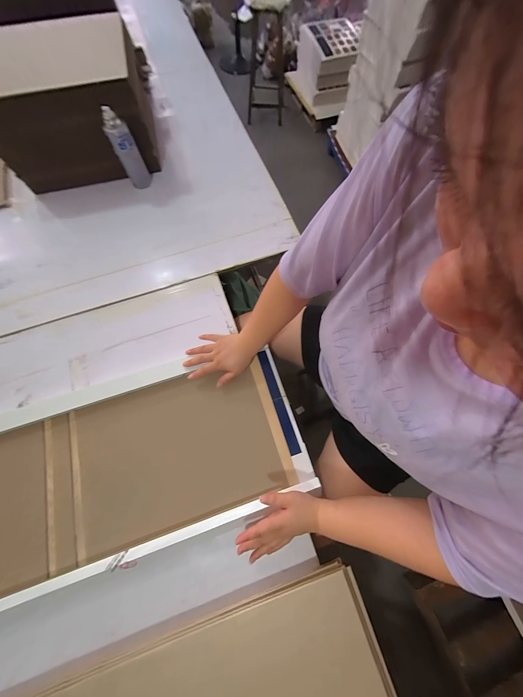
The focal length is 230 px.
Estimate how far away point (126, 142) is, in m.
0.661
